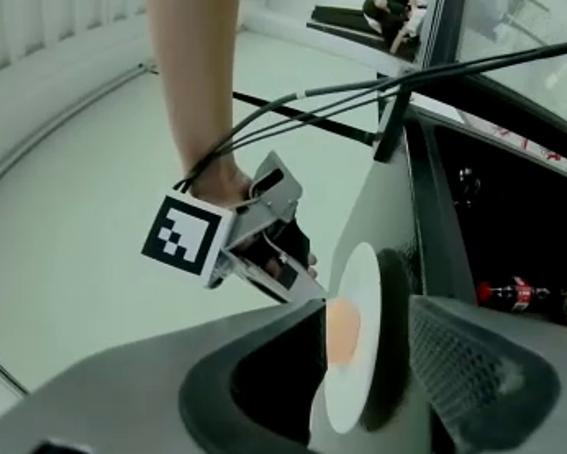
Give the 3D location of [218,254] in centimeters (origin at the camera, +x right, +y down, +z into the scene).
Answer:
(-5.2, 2.3, 21.2)

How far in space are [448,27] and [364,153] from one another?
1.389 metres

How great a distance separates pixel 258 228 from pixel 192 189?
0.246 ft

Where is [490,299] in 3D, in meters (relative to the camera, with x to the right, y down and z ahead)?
(0.317, 0.136, 0.305)

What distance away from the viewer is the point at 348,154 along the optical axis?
4.708 ft

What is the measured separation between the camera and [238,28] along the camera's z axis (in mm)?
2680

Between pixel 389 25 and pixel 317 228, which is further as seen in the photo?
pixel 389 25

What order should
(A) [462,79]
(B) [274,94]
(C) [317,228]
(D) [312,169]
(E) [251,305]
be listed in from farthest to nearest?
(B) [274,94] > (D) [312,169] > (C) [317,228] > (E) [251,305] > (A) [462,79]

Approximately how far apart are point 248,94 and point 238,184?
1.687 meters

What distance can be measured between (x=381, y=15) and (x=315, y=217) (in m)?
2.418

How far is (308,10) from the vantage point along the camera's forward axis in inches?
118.68

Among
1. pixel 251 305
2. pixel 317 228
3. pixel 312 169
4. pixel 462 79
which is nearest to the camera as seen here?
pixel 462 79

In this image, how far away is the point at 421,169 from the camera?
15.9 cm

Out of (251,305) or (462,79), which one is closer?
(462,79)

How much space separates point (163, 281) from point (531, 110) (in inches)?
38.40

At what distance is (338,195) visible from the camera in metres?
1.187

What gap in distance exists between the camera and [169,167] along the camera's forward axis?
1136mm

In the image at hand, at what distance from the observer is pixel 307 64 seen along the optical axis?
7.496ft

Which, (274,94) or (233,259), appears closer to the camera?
(233,259)

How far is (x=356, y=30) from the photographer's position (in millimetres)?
2521

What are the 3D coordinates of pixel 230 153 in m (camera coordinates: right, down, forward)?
(-0.052, -0.067, 0.236)

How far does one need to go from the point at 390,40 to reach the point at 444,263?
3.079m

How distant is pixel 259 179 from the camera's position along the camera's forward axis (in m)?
0.258
